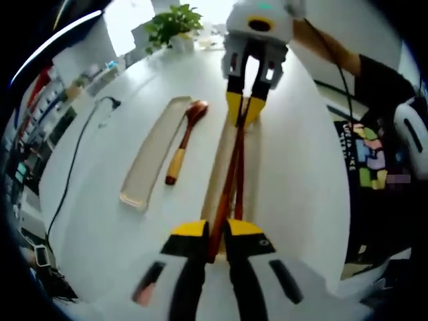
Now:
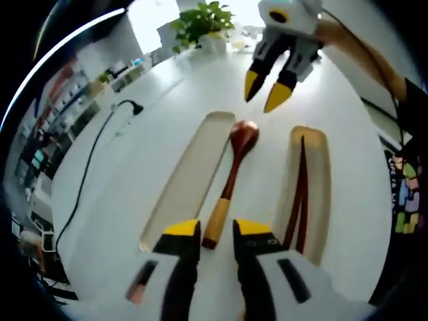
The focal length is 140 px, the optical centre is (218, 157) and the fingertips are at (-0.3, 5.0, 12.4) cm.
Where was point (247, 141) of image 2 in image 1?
[198, 113]
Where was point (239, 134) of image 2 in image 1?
[194, 110]
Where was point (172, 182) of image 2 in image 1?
[143, 150]
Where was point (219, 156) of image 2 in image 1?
[176, 127]
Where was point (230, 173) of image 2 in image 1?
[185, 133]
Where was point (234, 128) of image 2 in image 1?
[189, 106]
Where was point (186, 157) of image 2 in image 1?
[154, 130]
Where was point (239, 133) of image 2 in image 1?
[193, 109]
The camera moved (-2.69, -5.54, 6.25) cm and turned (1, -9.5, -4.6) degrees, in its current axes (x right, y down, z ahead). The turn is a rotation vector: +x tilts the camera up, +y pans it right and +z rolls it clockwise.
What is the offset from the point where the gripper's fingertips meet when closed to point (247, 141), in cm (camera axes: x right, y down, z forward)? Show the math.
In image 1: (198, 113)
Lens distortion: too large to triangulate
Estimated depth ≈ 18.2 cm
Right of the camera ≈ 3.9 cm
Down from the camera ≈ -2.2 cm
Offset = (right, down, depth) − fingertips = (3.9, -2.2, 18.2) − (-0.3, 5.0, 12.4) = (4.2, -7.2, 5.8) cm
Between the fingers? no
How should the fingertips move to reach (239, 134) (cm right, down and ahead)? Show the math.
In image 1: (194, 110)
Lens distortion: too large to triangulate
Estimated depth ≈ 18.9 cm
Right of the camera = (x − centre x) × depth / focal length = (239 − 218) × 18.9 / 140 = 2.8 cm
Down from the camera = (y − centre y) × depth / focal length = (134 − 157) × 18.9 / 140 = -3.1 cm
Offset = (right, down, depth) − fingertips = (2.8, -3.1, 18.9) − (-0.3, 5.0, 12.4) = (3.1, -8.1, 6.5) cm
Between the fingers? no
